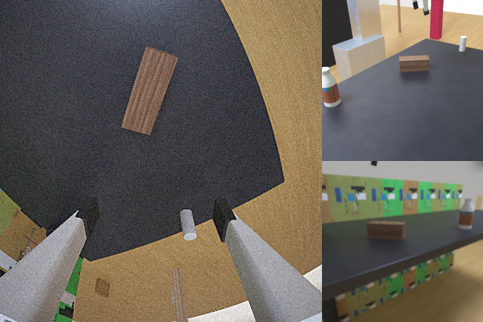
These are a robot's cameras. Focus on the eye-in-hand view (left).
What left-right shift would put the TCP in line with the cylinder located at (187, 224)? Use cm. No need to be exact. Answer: right by 7 cm
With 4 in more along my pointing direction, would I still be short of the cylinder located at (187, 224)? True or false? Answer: true
